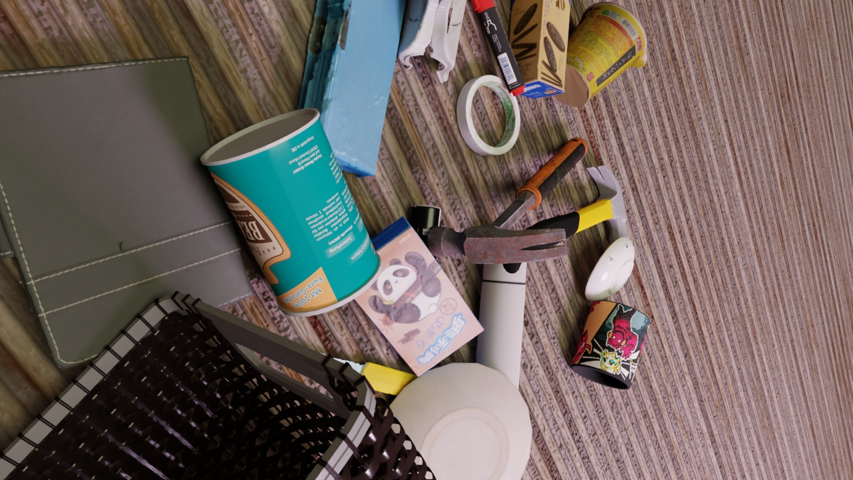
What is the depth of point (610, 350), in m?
0.823
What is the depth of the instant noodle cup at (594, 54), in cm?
80.3
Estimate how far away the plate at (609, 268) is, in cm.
86.0
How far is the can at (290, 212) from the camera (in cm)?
51.4
